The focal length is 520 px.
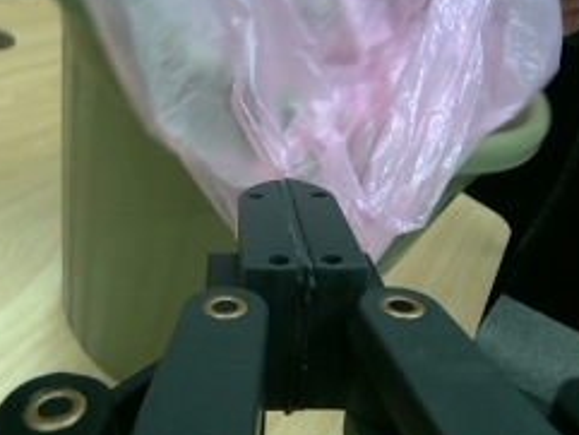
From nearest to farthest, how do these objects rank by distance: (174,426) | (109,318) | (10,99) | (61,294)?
(174,426)
(109,318)
(61,294)
(10,99)

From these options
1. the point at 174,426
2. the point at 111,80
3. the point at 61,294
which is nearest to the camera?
the point at 174,426

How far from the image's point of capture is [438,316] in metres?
0.075

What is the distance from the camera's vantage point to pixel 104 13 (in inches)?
5.62

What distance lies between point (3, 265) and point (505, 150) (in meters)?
0.277

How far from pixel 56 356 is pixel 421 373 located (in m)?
0.259

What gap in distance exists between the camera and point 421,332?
71 millimetres

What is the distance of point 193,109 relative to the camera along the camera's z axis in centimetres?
14.1

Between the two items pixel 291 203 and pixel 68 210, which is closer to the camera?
pixel 291 203

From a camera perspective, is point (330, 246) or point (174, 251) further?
point (174, 251)

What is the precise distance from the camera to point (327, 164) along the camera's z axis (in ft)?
0.460

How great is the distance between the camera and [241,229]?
96mm

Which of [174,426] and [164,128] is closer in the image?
[174,426]

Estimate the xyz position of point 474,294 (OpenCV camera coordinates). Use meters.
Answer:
(0.155, 0.065, 0.457)

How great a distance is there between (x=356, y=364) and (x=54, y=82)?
1.547 ft

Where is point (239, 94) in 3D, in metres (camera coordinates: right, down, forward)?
(-0.014, -0.034, 0.144)

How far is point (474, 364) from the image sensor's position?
2.54 inches

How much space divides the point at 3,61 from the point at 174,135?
0.418 metres

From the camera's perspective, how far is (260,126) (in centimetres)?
14.2

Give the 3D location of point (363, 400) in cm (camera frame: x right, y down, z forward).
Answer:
(1.1, 2.7, 7.8)

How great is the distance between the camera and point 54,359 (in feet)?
0.885

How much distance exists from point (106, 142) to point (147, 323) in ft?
0.293

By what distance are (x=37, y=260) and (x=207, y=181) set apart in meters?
0.221
